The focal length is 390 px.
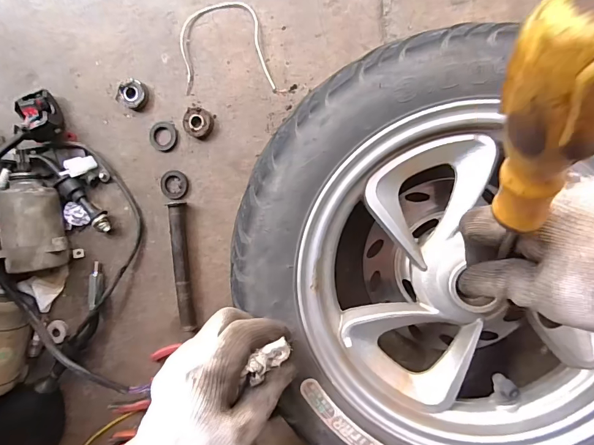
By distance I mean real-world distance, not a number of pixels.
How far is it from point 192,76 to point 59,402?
0.43 metres

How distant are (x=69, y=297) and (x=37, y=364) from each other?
0.313 feet

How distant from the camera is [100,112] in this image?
17.44 inches

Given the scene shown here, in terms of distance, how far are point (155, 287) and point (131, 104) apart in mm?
208

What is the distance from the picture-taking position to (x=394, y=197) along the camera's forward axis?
328 mm

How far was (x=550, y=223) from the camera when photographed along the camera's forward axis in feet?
0.66

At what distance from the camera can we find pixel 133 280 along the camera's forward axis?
0.46 meters

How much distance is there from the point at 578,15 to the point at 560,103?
2.3 cm

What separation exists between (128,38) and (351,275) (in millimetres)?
355

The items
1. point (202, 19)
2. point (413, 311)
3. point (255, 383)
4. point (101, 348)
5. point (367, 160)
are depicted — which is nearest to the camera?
point (255, 383)

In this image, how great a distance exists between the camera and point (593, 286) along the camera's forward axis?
19.3 centimetres

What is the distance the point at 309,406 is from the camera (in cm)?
32.1

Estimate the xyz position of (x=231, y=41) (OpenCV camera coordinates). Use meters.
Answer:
(-0.070, -0.192, 0.416)

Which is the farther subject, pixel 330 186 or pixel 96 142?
pixel 96 142

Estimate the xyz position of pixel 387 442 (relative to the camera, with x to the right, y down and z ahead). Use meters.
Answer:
(0.073, 0.178, 0.317)

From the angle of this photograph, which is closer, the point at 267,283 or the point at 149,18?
the point at 267,283

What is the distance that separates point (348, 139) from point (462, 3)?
21.2 cm

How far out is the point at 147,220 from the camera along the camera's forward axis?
449 millimetres

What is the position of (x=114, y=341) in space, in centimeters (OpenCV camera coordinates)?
(-21.9, 14.3, 47.0)

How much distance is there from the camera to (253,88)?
0.42m

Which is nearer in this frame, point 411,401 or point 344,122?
point 344,122

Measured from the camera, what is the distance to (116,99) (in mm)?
437

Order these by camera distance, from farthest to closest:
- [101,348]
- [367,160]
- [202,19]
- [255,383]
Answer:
[101,348] → [202,19] → [367,160] → [255,383]
